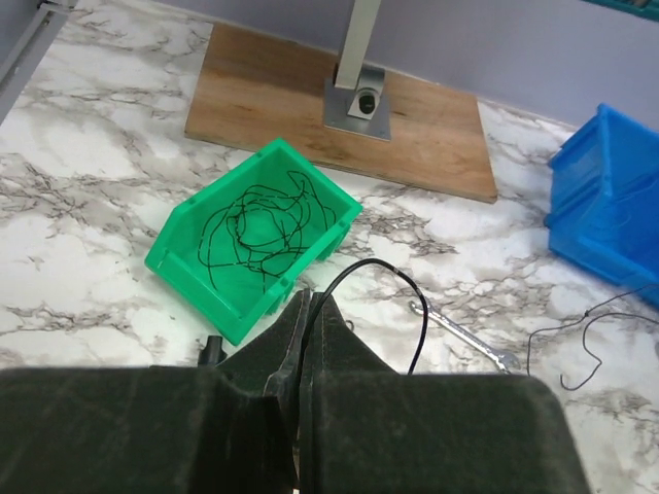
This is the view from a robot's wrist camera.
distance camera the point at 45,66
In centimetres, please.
48.1
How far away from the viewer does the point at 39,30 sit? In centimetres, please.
52.4
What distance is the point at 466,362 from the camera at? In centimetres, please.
45.9
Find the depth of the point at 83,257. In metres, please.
0.390
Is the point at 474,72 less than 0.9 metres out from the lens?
yes
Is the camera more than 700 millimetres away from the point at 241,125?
no
